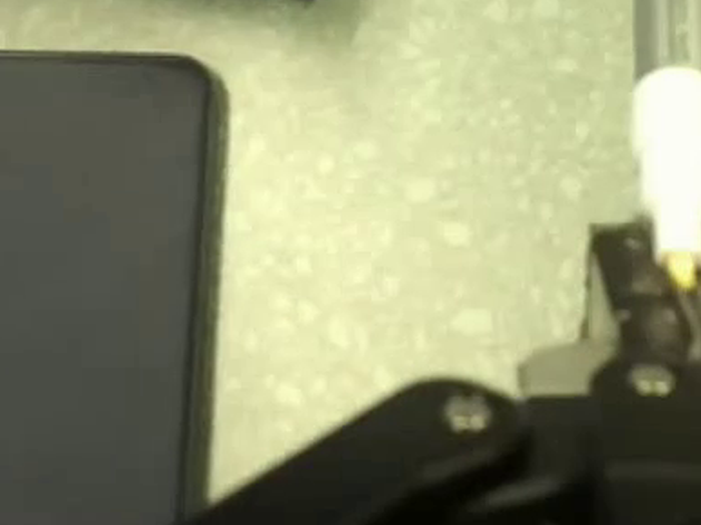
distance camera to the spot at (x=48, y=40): 0.278 meters
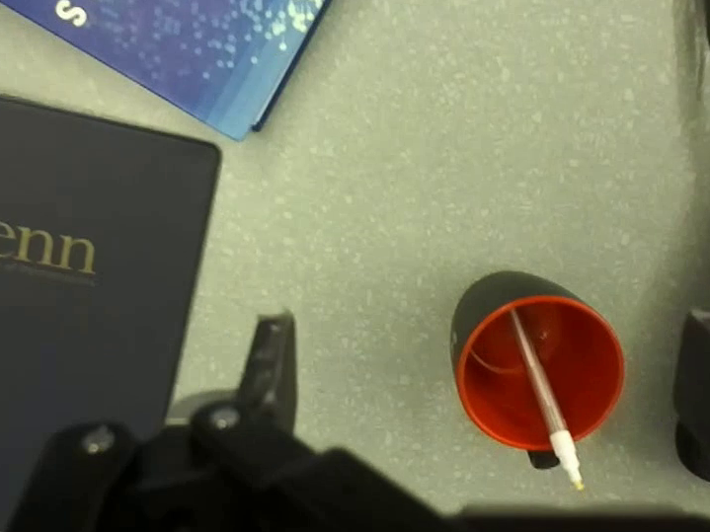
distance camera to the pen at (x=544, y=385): 0.412 meters
